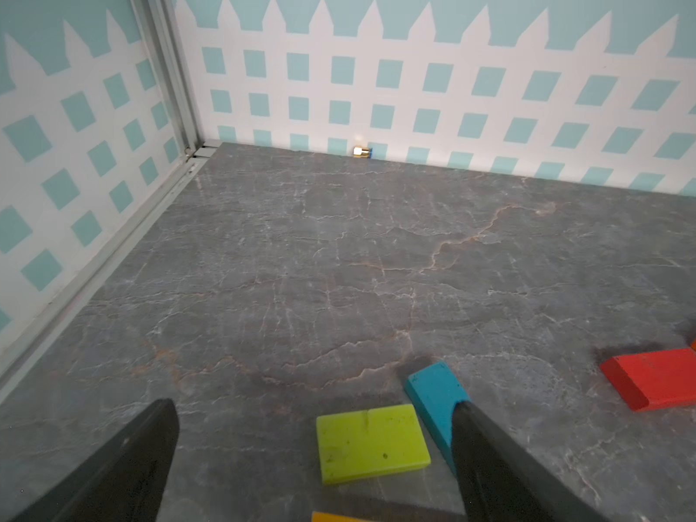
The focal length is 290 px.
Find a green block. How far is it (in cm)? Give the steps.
Position in the image: (373, 443)
Edges: (319, 451), (422, 436)
Span in the image = sqrt((422 - 319)^2 + (451 - 436)^2) = 104 px
Actual span: about 5.9 cm
Distance = focal length * actual span / span in the image = 290 * 5.9 / 104 = 16.5 cm
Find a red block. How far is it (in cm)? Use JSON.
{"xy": [657, 379], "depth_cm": 19.1}
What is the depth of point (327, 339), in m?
0.221
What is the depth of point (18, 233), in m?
0.261
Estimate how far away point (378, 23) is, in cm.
34.1
